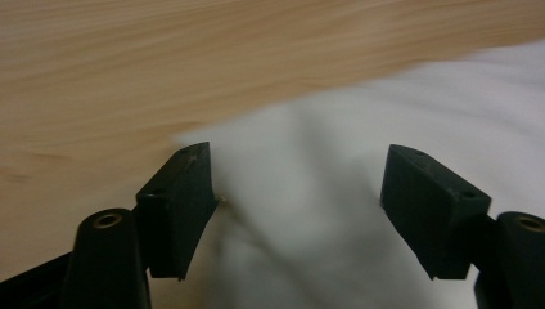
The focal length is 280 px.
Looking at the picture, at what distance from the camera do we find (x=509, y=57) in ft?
0.696

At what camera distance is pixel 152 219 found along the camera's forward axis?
0.234ft

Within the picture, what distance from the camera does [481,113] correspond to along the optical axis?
17.8cm

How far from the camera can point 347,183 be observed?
15.0 cm

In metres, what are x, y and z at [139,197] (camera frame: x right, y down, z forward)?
(-0.034, 0.011, 0.071)

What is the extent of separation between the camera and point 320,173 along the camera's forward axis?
6.00 inches

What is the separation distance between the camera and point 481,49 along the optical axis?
21.6cm

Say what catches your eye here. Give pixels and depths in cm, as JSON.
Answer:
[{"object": "white cloth", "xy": [302, 187], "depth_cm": 14.8}]

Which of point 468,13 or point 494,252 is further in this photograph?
point 468,13

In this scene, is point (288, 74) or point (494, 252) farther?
point (288, 74)

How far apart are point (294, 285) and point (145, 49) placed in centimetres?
17.4

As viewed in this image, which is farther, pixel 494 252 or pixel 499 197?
pixel 499 197

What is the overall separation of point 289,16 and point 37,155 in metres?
0.190

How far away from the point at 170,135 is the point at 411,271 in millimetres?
138

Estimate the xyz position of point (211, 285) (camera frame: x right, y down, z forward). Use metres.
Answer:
(-0.026, 0.058, 0.123)

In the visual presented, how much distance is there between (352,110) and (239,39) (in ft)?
0.317

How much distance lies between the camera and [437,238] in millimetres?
77

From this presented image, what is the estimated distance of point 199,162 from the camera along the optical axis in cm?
9.4
